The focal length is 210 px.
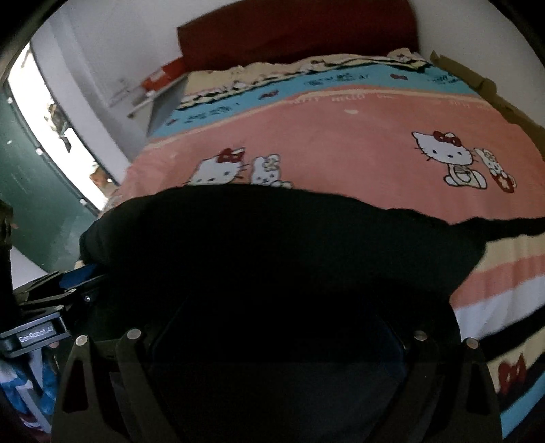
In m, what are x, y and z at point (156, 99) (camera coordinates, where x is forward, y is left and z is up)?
(0.903, 0.703, 0.772)

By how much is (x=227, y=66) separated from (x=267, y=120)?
0.841 m

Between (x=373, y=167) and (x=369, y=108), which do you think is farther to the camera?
(x=369, y=108)

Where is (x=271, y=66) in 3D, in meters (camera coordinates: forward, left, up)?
(0.891, 0.028, 0.904)

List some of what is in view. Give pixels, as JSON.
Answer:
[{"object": "bright window", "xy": [51, 112]}]

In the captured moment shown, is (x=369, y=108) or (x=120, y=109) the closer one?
(x=369, y=108)

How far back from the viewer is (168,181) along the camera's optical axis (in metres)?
0.488

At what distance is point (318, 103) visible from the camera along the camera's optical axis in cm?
54.4

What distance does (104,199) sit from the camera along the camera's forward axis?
5.346ft

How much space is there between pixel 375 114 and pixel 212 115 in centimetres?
61.6

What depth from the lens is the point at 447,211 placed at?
0.253 meters

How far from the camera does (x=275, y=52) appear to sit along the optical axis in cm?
88.0

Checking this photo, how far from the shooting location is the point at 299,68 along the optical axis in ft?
2.680

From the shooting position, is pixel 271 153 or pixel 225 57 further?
pixel 225 57

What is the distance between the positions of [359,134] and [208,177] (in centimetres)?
35.9

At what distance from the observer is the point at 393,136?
1.268ft

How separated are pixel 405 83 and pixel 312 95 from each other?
40.6 cm

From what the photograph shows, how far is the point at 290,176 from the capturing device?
38.8 cm
